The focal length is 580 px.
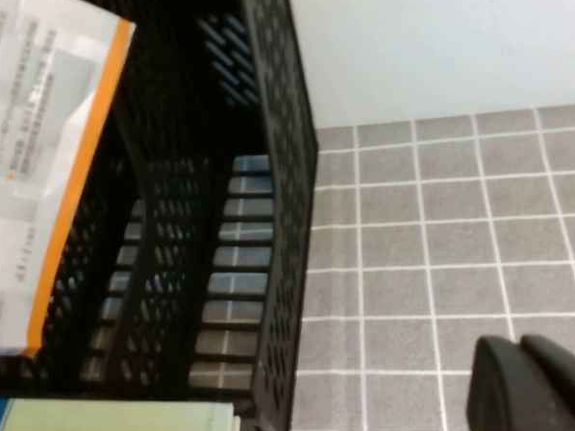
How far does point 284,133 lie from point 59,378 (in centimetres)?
23.3

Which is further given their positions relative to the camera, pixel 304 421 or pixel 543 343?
pixel 304 421

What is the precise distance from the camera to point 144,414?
0.272 meters

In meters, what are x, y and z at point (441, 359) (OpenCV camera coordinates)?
(0.104, 0.097, 0.394)

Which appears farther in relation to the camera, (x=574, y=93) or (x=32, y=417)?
(x=574, y=93)

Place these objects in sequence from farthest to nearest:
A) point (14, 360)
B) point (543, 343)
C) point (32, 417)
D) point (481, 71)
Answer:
1. point (481, 71)
2. point (14, 360)
3. point (32, 417)
4. point (543, 343)

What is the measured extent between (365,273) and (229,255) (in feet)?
0.362

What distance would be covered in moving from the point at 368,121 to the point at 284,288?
222mm

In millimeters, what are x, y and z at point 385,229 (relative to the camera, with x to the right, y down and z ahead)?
(77, 11, 462)

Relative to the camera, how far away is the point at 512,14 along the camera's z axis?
0.446 metres

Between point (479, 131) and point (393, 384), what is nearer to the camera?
point (393, 384)

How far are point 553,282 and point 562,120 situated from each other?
16.0 cm

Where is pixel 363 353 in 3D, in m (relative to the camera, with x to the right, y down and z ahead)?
(0.053, 0.096, 0.404)

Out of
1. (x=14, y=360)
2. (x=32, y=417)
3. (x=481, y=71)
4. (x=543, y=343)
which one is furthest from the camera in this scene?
(x=481, y=71)

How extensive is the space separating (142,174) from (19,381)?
15.7cm

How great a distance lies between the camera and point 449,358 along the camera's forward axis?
39.4 centimetres

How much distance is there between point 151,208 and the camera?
36.6 cm

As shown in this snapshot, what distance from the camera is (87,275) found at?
44.8cm

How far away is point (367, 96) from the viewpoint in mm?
510

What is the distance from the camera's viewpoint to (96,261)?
1.507ft

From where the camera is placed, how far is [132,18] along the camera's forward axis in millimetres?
358

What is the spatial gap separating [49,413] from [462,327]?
0.876 feet

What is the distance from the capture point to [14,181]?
25.5 centimetres
